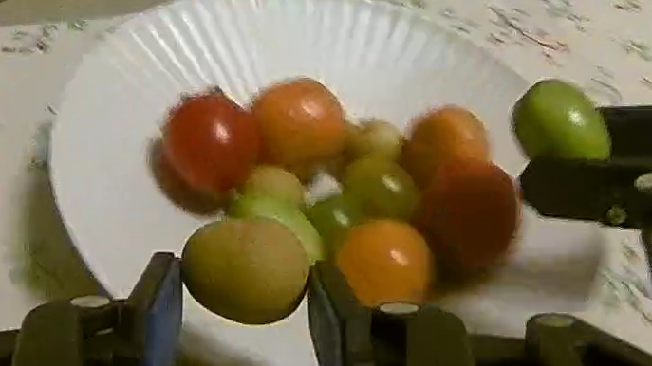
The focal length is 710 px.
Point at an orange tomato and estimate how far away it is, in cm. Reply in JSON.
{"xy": [452, 132], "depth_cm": 26.3}
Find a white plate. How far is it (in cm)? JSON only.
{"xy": [378, 55], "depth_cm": 32.5}
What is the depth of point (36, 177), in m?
0.28
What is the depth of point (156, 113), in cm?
27.8
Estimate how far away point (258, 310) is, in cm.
14.5
